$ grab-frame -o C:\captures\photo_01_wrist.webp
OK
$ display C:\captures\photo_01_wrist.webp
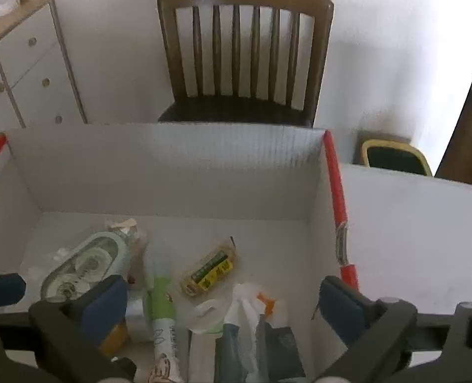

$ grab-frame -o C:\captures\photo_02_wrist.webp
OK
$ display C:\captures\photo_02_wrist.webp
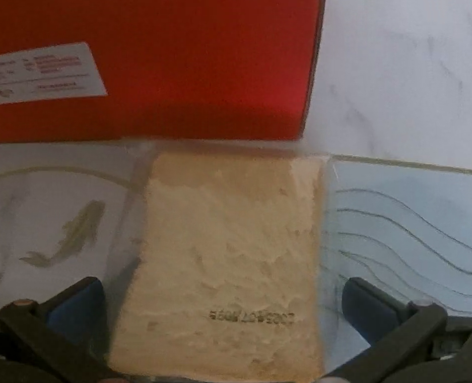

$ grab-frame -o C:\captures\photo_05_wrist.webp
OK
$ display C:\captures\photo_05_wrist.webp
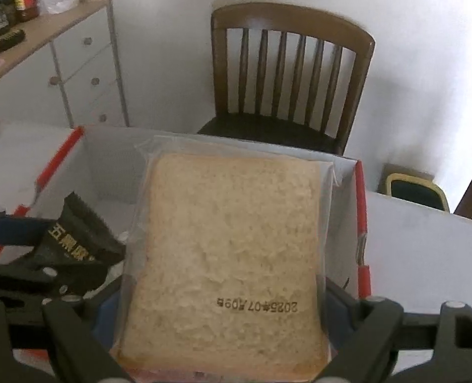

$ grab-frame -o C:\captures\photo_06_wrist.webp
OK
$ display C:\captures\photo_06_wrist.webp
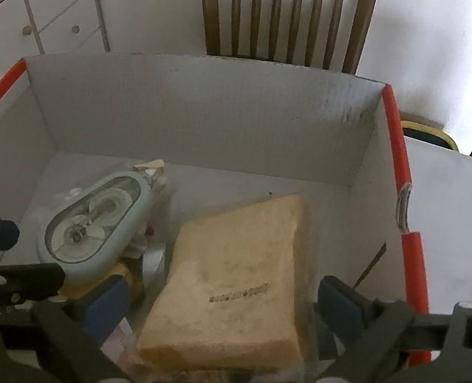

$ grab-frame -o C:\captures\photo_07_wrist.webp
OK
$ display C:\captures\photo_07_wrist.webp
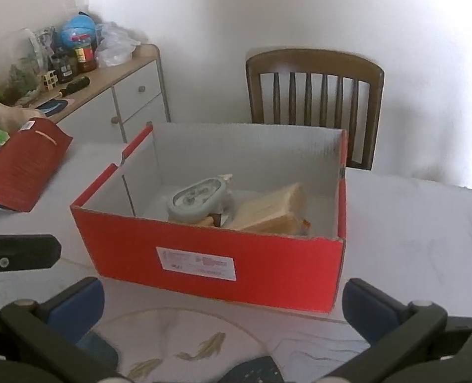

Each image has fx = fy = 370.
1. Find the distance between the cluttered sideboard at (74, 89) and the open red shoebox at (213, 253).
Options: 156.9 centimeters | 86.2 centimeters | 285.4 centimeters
86.2 centimeters
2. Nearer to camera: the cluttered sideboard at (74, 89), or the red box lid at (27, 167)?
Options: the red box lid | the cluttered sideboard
the red box lid
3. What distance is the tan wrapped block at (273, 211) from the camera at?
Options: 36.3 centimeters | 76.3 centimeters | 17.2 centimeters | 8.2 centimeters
36.3 centimeters
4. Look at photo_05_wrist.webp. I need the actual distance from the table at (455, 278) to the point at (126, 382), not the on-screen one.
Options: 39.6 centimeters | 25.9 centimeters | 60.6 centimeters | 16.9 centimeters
39.6 centimeters
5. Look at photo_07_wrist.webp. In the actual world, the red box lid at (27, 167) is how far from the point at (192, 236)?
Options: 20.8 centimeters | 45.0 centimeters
45.0 centimeters
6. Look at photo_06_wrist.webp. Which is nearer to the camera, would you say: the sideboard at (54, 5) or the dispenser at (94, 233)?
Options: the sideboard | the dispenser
the dispenser
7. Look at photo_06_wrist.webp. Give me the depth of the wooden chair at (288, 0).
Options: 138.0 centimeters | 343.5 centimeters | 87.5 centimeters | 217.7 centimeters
87.5 centimeters
